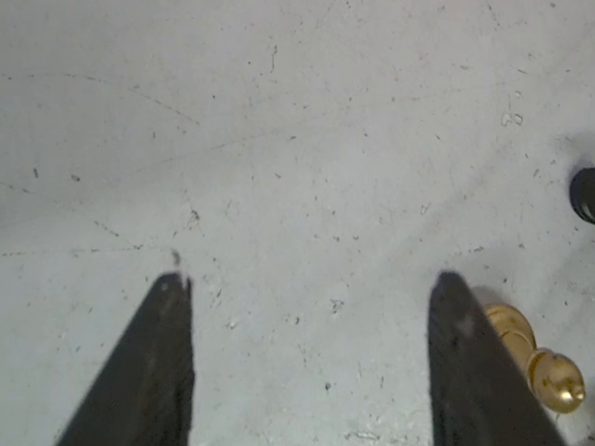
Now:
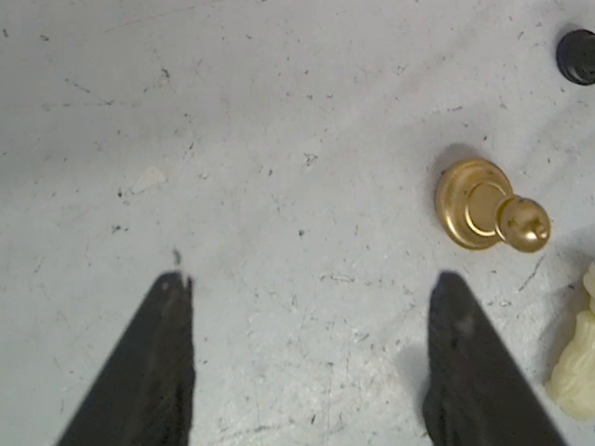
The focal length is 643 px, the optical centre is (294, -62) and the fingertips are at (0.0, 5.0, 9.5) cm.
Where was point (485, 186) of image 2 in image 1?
[512, 335]
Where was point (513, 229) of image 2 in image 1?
[548, 389]
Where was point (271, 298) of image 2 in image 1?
out of view
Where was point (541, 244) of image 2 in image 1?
[576, 405]
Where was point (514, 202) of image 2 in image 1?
[546, 358]
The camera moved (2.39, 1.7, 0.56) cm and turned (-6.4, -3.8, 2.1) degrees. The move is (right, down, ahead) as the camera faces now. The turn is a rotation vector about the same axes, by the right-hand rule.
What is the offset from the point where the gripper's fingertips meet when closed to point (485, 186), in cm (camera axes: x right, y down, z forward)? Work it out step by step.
In image 1: (512, 335)
Lens distortion: small
Without the rotation = (512, 335) rotated by (6.4, 3.8, -2.1) degrees = (559, 242)
Parallax in x = 559 - 485 = 74 px
Pixels from centre = 559 - 294 = 265 px
Depth = (focal length × move right - pixels from centre × move ahead) / parallax = (643 × 2.39 - 265 × 0.56) / 74 = (1536.77 - 148.4) / 74 = 1388.37 / 74 = 18.8 cm
Right of the camera ≈ 5.6 cm
Down from the camera ≈ 6.8 cm
Offset = (right, down, depth) - fingertips = (5.6, 6.8, 18.8) - (0.0, 5.0, 9.5) = (5.6, 1.8, 9.3) cm
If I closed now, would that point be between the fingertips? no
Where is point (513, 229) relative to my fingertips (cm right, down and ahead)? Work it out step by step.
In image 1: (548, 389)
Lens distortion: small
Without the rotation = (548, 389) rotated by (6.4, 3.8, -2.1) degrees = (594, 290)
Parallax in x = 594 - 513 = 81 px
Pixels from centre = 594 - 294 = 300 px
Depth = (focal length × move right - pixels from centre × move ahead) / parallax = (643 × 2.39 - 300 × 0.56) / 81 = (1536.77 - 168) / 81 = 1368.77 / 81 = 16.9 cm
Right of the camera ≈ 5.7 cm
Down from the camera ≈ 7.2 cm
Offset = (right, down, depth) - fingertips = (5.7, 7.2, 16.9) - (0.0, 5.0, 9.5) = (5.7, 2.2, 7.4) cm
If I closed now, would that point be between the fingertips? no
